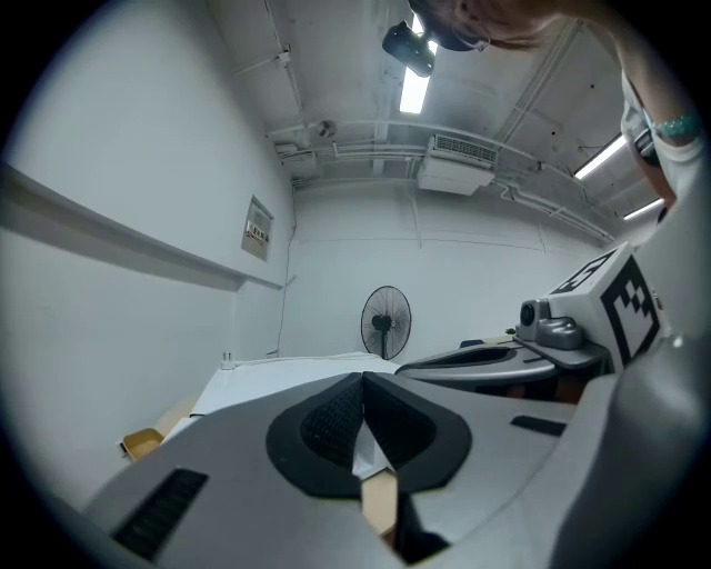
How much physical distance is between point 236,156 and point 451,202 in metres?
2.657

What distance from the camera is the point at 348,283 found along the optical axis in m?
2.016

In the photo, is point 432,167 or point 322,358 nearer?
point 322,358

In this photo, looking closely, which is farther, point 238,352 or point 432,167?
point 432,167

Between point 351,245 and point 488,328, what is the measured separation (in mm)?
2115

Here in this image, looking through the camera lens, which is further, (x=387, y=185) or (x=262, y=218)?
(x=387, y=185)

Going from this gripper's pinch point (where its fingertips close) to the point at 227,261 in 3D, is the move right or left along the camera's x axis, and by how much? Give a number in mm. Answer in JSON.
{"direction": "left", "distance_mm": 991}

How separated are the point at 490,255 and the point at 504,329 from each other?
3.488ft

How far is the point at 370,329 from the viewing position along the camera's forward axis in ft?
5.720

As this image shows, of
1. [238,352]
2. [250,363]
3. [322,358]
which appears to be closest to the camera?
[250,363]

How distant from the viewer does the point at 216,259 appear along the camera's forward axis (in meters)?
0.955

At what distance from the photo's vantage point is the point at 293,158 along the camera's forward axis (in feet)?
5.627

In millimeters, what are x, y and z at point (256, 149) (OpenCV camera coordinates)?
(-992, -1358, 1208)

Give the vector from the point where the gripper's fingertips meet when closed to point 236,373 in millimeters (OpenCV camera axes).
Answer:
(-278, 137, 190)

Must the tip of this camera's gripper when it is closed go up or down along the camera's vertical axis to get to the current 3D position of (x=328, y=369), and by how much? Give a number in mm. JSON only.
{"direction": "down", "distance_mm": 147}

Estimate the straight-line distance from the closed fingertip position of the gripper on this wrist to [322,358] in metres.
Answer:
0.413

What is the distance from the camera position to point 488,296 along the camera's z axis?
1.918 metres

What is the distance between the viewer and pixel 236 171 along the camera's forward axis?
1023 millimetres

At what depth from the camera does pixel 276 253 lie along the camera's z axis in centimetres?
181.0

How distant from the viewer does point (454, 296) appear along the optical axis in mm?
1946

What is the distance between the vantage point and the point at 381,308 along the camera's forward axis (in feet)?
5.768

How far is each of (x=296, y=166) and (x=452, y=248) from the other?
2.356 meters

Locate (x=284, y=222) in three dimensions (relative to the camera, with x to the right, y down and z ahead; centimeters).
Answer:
(-93.6, -84.3, 198.0)

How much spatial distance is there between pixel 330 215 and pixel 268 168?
0.983 metres

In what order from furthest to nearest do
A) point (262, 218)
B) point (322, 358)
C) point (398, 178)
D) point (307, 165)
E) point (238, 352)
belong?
point (398, 178) > point (307, 165) > point (262, 218) > point (238, 352) > point (322, 358)

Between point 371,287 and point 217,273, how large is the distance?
1572 mm

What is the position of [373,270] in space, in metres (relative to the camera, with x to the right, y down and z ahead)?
(0.197, -0.215, 2.038)
